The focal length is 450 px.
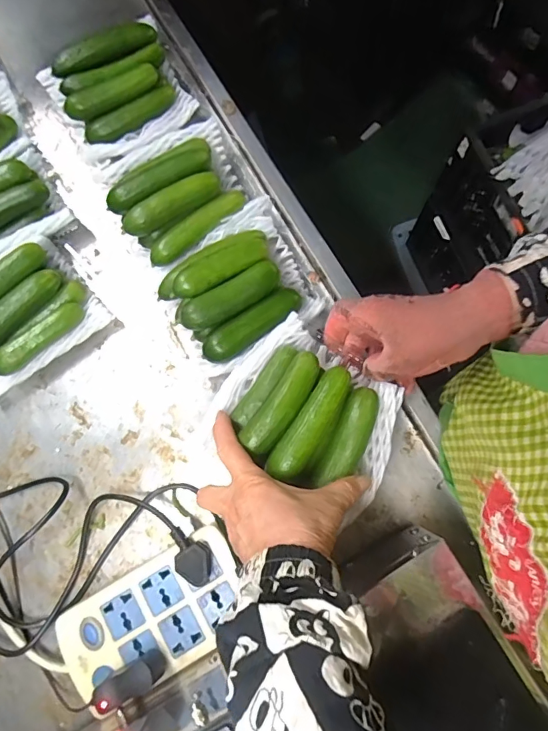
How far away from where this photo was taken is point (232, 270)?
443 mm

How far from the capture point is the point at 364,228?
5.333ft

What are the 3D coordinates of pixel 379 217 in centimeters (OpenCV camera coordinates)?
(37.7, -52.6, 160.4)

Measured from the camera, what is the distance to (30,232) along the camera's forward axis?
0.501m

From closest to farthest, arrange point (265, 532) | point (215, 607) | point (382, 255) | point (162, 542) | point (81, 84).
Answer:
1. point (265, 532)
2. point (215, 607)
3. point (162, 542)
4. point (81, 84)
5. point (382, 255)

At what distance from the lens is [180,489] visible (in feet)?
1.536

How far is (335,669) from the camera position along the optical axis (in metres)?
0.236

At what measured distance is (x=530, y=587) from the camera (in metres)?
0.279

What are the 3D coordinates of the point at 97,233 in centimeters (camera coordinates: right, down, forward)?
(-21.5, -16.0, 54.8)

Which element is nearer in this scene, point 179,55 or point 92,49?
point 92,49

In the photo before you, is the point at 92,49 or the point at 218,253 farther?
the point at 92,49

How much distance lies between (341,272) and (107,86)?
340mm

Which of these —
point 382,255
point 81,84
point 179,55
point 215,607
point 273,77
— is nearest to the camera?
point 215,607

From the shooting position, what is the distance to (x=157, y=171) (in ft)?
1.539

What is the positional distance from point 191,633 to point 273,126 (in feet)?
4.986

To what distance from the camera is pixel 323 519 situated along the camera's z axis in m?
0.317

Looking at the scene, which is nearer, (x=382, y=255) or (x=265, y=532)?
(x=265, y=532)

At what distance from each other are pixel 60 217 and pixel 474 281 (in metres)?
0.437

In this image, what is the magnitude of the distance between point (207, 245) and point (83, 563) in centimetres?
35.5

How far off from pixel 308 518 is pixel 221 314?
21.6cm

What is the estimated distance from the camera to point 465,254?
96.6 cm

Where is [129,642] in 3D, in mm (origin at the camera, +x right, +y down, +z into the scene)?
(-132, 254, 413)

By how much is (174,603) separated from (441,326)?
0.341m
